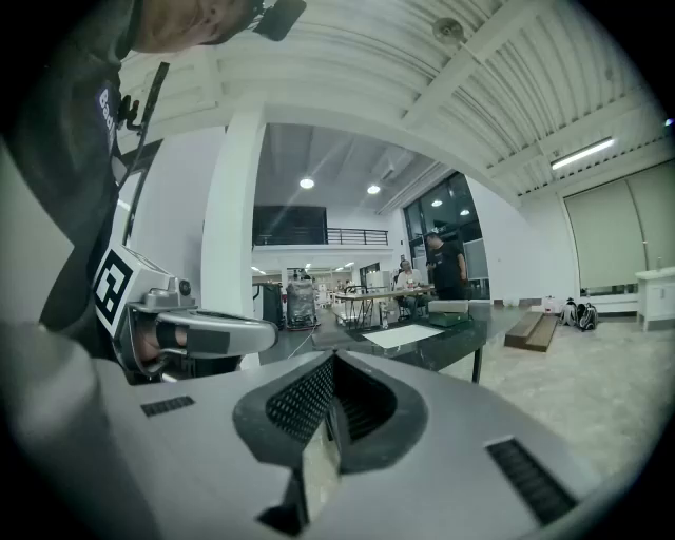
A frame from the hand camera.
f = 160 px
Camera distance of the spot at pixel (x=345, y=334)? 96.6 centimeters
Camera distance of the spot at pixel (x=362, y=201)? 703.6 centimeters
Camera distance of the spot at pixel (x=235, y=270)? 74.9 centimeters
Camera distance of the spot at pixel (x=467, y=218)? 434.4 centimeters
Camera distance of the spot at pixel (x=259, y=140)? 103.3 centimeters
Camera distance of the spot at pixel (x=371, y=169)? 538.7 centimeters
